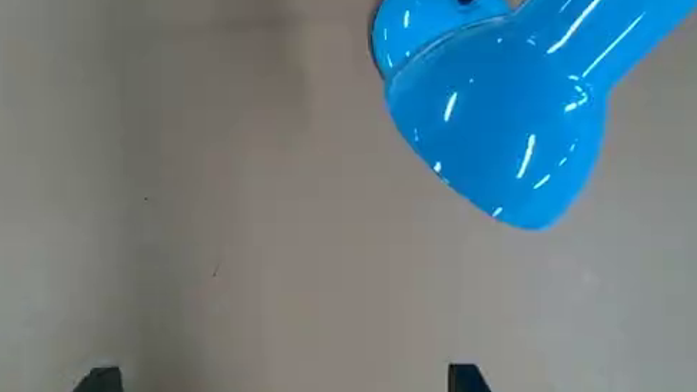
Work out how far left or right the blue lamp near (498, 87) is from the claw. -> Roughly 81 millimetres to the right for the blue lamp near (498, 87).
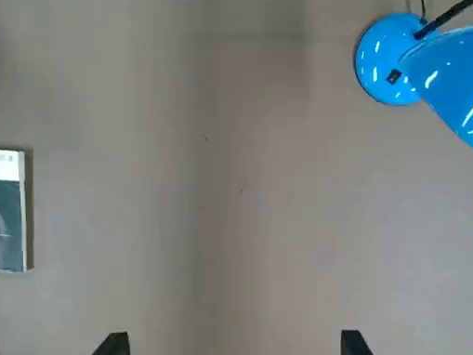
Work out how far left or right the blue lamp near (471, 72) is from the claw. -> Roughly 165 millimetres to the right for the blue lamp near (471, 72).
